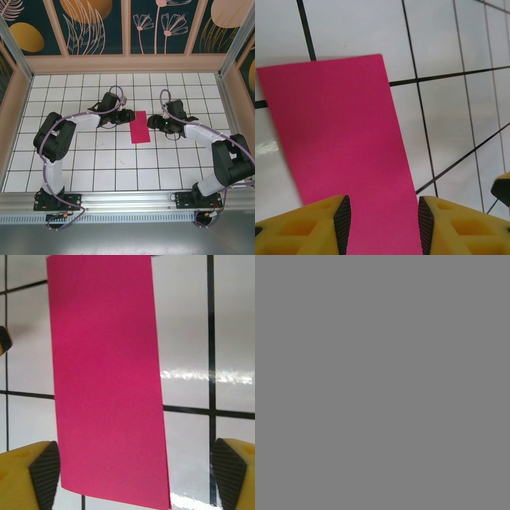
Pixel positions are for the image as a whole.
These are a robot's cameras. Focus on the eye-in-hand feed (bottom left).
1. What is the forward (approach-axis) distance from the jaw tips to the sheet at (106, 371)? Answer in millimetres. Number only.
92
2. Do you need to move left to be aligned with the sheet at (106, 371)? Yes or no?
Yes.
